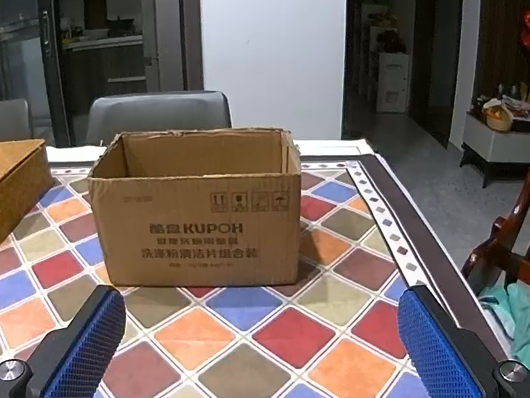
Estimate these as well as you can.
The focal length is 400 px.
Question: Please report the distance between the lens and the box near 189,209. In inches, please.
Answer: ~16.0 inches

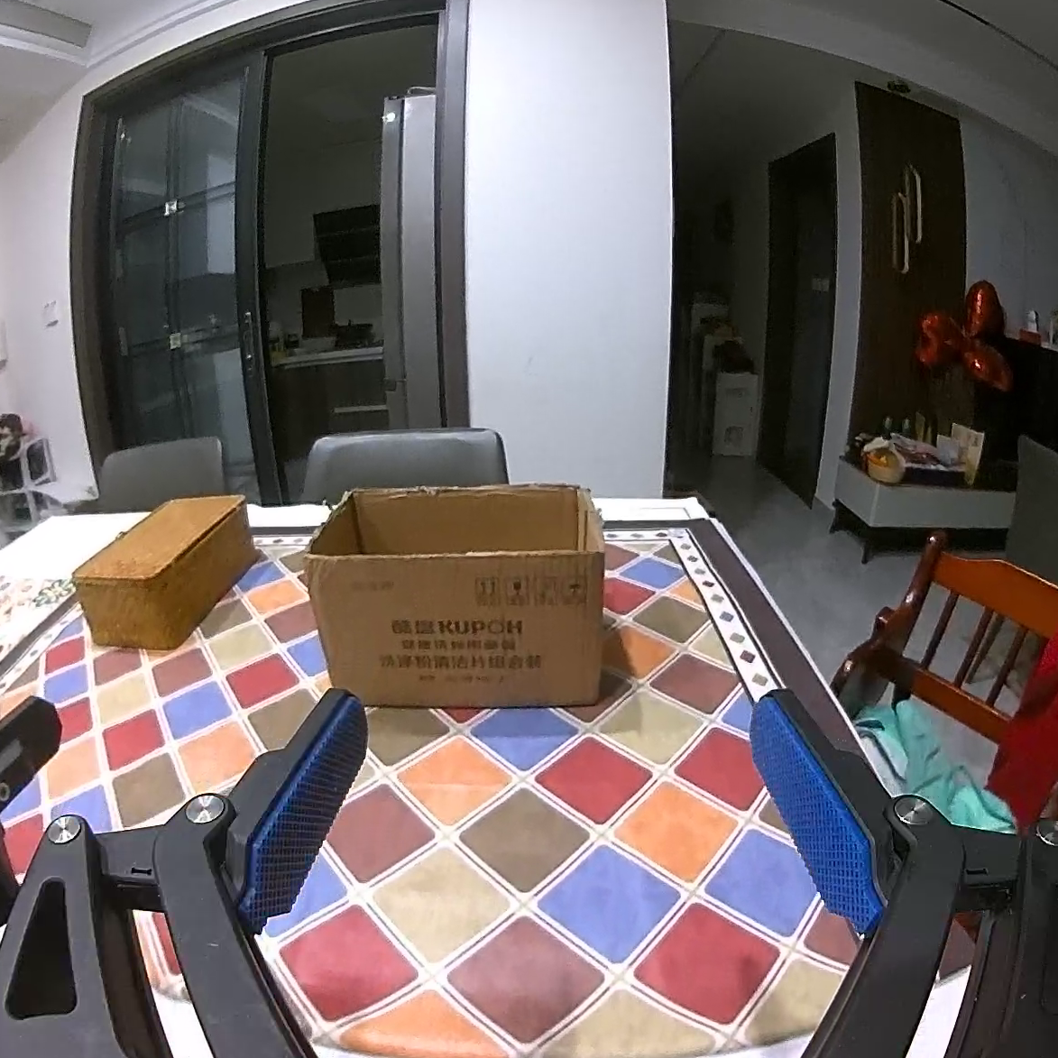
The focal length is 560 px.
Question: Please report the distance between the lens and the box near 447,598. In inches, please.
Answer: ~15.9 inches

